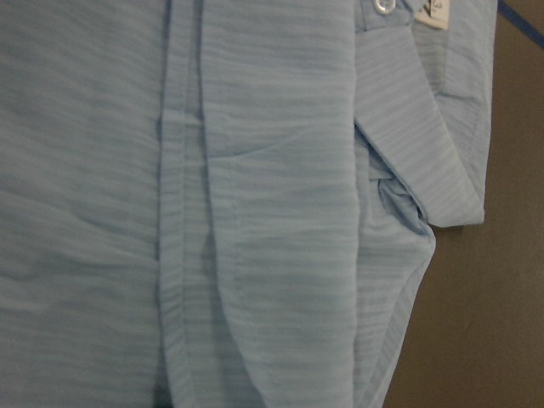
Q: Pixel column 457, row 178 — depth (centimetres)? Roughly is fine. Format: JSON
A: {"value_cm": 20}
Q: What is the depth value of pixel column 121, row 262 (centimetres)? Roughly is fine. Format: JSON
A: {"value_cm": 13}
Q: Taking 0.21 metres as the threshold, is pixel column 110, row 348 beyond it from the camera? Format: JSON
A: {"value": false}
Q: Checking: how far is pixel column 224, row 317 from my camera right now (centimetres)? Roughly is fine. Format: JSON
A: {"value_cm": 14}
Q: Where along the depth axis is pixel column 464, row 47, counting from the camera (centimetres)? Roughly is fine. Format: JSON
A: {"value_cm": 22}
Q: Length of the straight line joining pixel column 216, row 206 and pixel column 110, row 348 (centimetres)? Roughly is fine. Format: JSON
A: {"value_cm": 6}
